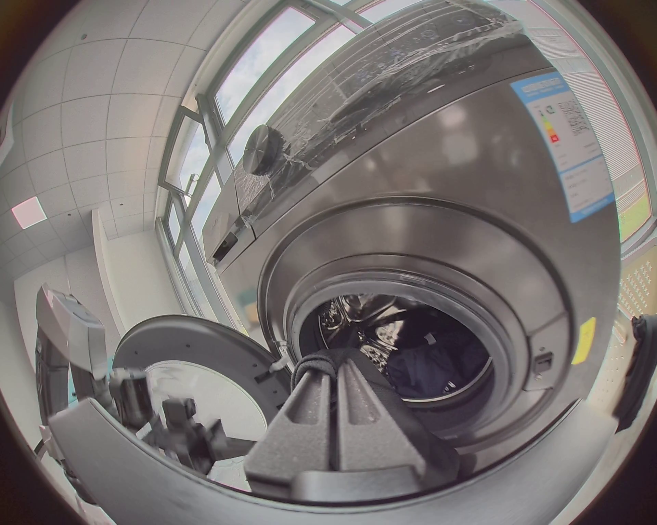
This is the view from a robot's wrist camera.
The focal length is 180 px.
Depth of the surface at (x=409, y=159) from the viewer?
4.5 in.

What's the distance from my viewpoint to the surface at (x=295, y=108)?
5.8 in.

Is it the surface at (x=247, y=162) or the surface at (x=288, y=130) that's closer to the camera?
The surface at (x=288, y=130).

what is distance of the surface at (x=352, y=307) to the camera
22.6 in.

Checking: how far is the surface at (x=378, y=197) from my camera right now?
5.5 in.

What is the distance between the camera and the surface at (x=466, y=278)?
5.0 in.

